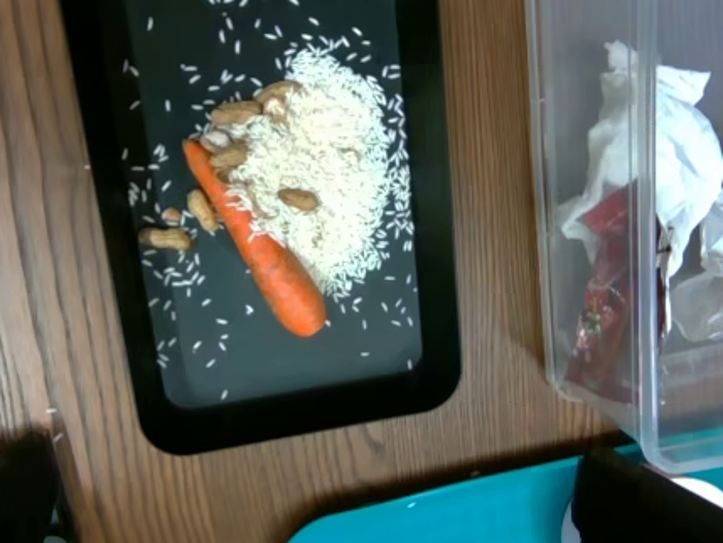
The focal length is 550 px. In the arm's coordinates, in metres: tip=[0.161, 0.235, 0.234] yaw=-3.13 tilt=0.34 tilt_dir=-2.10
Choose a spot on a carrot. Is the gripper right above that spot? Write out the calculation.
Carrot: pixel (290, 292)
Where the gripper would land: (242, 266)
Error right in the image ≈ 0.026 m
Error up in the image ≈ -0.012 m
Image right, in the arm's axes = (cos(yaw), sin(yaw)) = (cos(-3.13), sin(-3.13)) = (-1.000, -0.012)
Image up, in the arm's axes = (-sin(yaw), cos(yaw)) = (0.012, -1.000)
Move = error right × image right + error up × image up = 0.026 × (-1.000, -0.012) + (-0.012) × (0.012, -1.000) = (-0.026, 0.012) m
New position = tip + move = (0.161, 0.235) + (-0.026, 0.012) = (0.135, 0.247) m
Distance to move = √((-0.026)² + 0.012²) = 0.029 m
Lined up (within 0.02 m)? 0.029 ≥ 0.02, so no
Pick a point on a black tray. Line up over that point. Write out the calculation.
Black tray: pixel (287, 385)
Where the gripper would land: (242, 266)
Error right in the image ≈ 0.027 m
Error up in the image ≈ -0.077 m
Image right, in the arm's axes = (cos(yaw), sin(yaw)) = (cos(-3.13), sin(-3.13)) = (-1.000, -0.012)
Image up, in the arm's axes = (-sin(yaw), cos(yaw)) = (0.012, -1.000)
Move = error right × image right + error up × image up = 0.027 × (-1.000, -0.012) + (-0.077) × (0.012, -1.000) = (-0.028, 0.077) m
New position = tip + move = (0.161, 0.235) + (-0.028, 0.077) = (0.133, 0.312) m
Distance to move = √((-0.028)² + 0.077²) = 0.082 m
Lined up to begin with (within 0.02 m)? 0.082 ≥ 0.02, so no
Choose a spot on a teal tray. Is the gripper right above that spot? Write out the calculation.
Teal tray: pixel (474, 526)
Where the gripper would land: (242, 266)
Error right in the image ≈ 0.162 m
Error up in the image ≈ -0.192 m
Image right, in the arm's axes = (cos(yaw), sin(yaw)) = (cos(-3.13), sin(-3.13)) = (-1.000, -0.012)
Image up, in the arm's axes = (-sin(yaw), cos(yaw)) = (0.012, -1.000)
Move = error right × image right + error up × image up = 0.162 × (-1.000, -0.012) + (-0.192) × (0.012, -1.000) = (-0.164, 0.190) m
New position = tip + move = (0.161, 0.235) + (-0.164, 0.190) = (-0.003, 0.425) m
Distance to move = √((-0.164)² + 0.190²) = 0.251 m
Lined up (within 0.02 m)? 0.251 ≥ 0.02, so no
